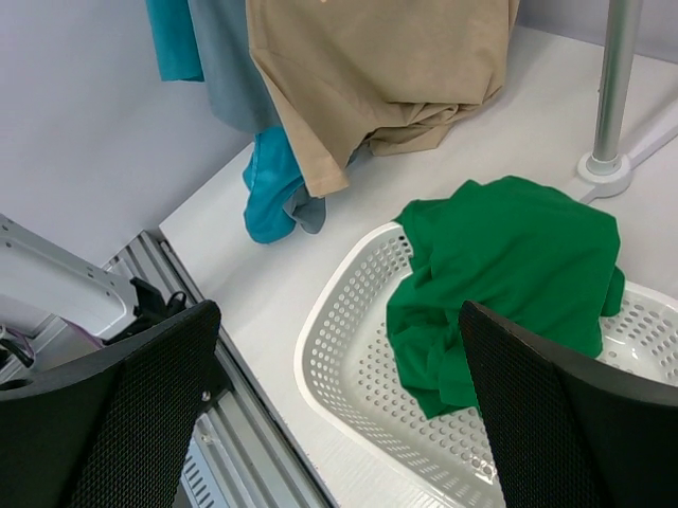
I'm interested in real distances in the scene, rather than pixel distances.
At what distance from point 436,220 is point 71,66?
0.561 metres

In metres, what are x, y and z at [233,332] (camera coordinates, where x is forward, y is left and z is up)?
(0.604, 0.161, -0.110)

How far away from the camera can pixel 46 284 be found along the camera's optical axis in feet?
1.317

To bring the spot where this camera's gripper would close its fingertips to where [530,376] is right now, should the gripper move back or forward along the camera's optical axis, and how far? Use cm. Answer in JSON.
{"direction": "back", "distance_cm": 5.6}

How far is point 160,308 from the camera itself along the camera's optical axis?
530 mm

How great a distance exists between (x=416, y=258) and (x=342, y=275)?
8.7cm

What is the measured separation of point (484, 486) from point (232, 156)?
0.704 metres

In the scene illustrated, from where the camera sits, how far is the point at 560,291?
0.369m

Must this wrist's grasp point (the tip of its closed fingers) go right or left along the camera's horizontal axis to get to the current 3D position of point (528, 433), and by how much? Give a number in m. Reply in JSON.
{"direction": "right", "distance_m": 0.044}

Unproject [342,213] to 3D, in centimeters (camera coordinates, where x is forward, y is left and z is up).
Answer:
(63.8, 0.2, 6.8)

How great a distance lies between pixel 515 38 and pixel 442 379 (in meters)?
0.603

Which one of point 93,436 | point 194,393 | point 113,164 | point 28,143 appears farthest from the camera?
point 113,164

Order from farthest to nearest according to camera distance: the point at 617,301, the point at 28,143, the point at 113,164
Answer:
the point at 113,164 → the point at 28,143 → the point at 617,301

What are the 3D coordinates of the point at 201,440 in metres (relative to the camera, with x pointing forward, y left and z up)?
(0.533, 0.184, -0.238)

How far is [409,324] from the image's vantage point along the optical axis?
450mm

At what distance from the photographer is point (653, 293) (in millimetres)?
353

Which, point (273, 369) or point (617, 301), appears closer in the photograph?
point (617, 301)

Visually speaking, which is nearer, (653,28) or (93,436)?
(93,436)

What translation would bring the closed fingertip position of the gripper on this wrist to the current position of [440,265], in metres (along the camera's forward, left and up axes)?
(0.273, -0.099, 0.009)

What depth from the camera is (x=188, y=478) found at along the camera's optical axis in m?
0.514

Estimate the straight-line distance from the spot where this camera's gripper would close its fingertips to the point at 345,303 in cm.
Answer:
34.7

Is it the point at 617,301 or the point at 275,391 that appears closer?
the point at 617,301

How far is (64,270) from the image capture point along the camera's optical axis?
0.413 m

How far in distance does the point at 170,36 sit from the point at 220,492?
55.0cm

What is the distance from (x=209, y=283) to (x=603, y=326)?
54.6 centimetres

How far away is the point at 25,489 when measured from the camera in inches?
2.49

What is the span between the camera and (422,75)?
1.757ft
